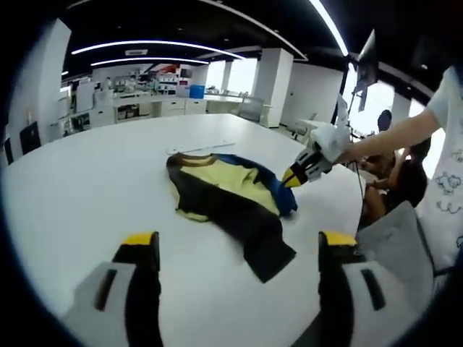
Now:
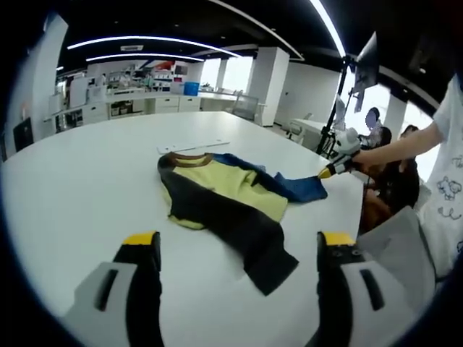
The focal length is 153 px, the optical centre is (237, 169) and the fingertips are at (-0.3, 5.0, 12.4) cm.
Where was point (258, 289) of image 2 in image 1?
[256, 277]
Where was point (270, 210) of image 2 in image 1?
[270, 204]
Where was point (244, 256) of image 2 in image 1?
[245, 245]
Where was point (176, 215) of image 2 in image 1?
[183, 208]
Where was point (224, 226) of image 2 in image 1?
[227, 219]
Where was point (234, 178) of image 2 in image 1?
[237, 175]
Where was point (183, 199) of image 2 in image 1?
[190, 194]
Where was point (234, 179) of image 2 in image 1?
[237, 177]
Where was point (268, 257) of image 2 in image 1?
[267, 247]
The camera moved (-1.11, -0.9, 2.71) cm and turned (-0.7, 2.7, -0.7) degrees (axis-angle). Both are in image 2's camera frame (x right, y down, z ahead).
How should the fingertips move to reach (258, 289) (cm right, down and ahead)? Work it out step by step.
Match in image 1: (256, 277)
Lens distortion: too large to triangulate
Depth ≈ 17.3 cm
Right of the camera ≈ 3.1 cm
Down from the camera ≈ 17.7 cm
Offset = (right, down, depth) - fingertips = (3.1, 17.7, 17.3) - (-0.3, 5.0, 12.4) = (3.4, 12.7, 4.9) cm
Is that point where the fingertips would close? no
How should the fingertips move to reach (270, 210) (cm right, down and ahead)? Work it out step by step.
Match in image 1: (270, 204)
Lens distortion: small
Without the rotation = (270, 204) rotated by (0.7, -2.7, 0.7) degrees = (262, 202)
Disparity in x = 262 - 270 = -8 px, too small to triangulate
Depth ≈ 29.4 cm
Right of the camera ≈ 6.7 cm
Down from the camera ≈ 8.2 cm
Offset = (right, down, depth) - fingertips = (6.7, 8.2, 29.4) - (-0.3, 5.0, 12.4) = (7.0, 3.2, 17.0) cm
Is that point where the fingertips would close? no
